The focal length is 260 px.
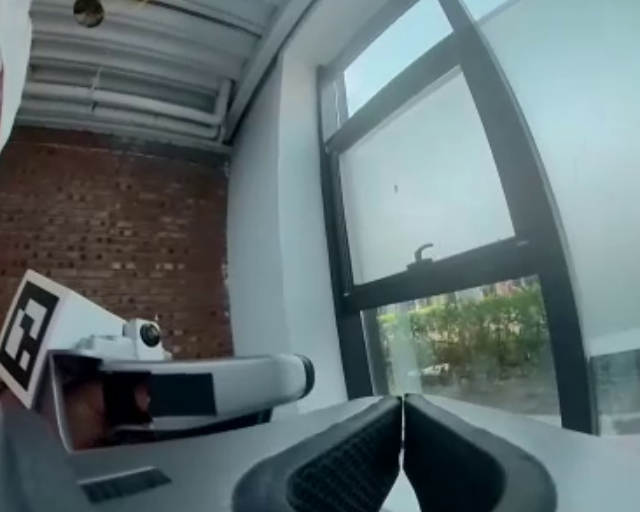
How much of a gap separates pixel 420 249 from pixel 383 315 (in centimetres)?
40.1

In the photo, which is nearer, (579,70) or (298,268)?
(579,70)

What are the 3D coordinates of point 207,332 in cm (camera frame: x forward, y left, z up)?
(193.6, 84.0, -54.3)

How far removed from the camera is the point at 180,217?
2060mm

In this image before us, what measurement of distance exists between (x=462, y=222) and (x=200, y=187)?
2095 millimetres

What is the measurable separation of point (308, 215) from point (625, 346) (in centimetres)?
129.6

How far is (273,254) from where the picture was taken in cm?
124.3

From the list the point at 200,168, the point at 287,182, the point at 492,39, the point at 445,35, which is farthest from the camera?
the point at 200,168

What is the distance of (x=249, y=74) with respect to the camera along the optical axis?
1.75 m

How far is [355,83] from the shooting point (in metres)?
1.36

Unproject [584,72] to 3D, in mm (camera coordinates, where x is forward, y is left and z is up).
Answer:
(408, -697, 561)

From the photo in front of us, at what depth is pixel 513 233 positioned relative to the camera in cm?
59.0

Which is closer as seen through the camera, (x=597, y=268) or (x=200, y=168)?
(x=597, y=268)

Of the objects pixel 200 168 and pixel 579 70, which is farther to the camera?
pixel 200 168

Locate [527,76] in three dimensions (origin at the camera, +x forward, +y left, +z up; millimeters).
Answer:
(568, -606, 603)

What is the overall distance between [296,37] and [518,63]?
4.308ft

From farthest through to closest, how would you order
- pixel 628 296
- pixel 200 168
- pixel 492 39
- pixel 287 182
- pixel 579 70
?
1. pixel 200 168
2. pixel 287 182
3. pixel 492 39
4. pixel 579 70
5. pixel 628 296

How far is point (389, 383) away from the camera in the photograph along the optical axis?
110.1cm

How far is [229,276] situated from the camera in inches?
80.89

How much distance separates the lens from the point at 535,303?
0.55 m

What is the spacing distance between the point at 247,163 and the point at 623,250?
1.98m

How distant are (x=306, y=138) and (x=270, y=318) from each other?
0.95 metres

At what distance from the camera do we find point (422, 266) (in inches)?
33.48
